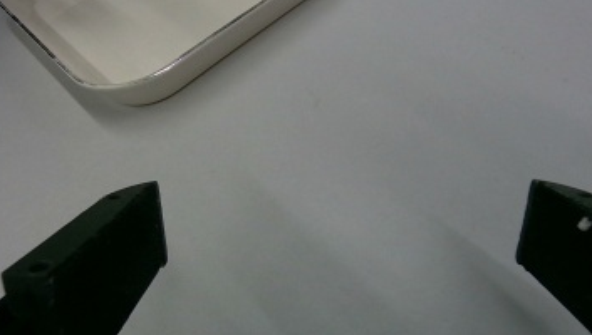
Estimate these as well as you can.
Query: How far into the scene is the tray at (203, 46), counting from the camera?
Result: 154 millimetres
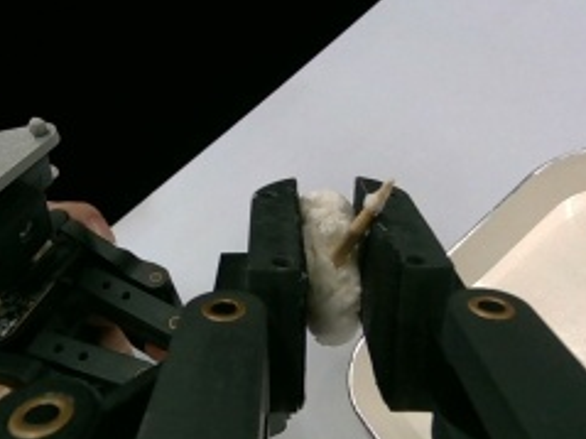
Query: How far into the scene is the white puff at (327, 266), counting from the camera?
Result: 94 millimetres
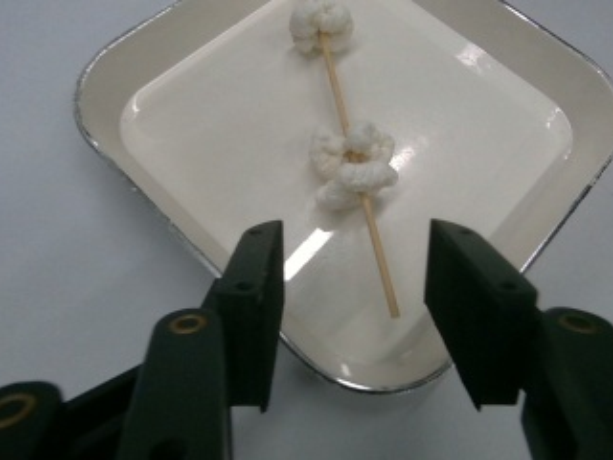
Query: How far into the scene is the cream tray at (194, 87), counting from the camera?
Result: 159 millimetres
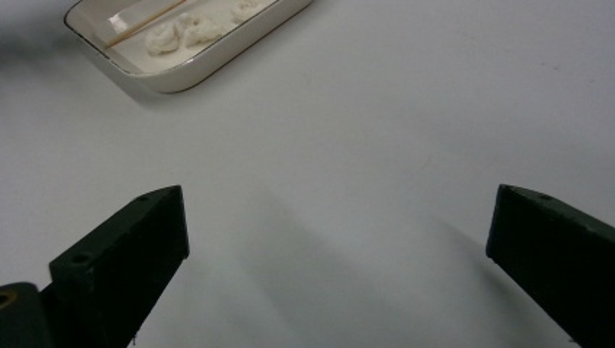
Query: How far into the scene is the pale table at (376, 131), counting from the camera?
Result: 141 millimetres
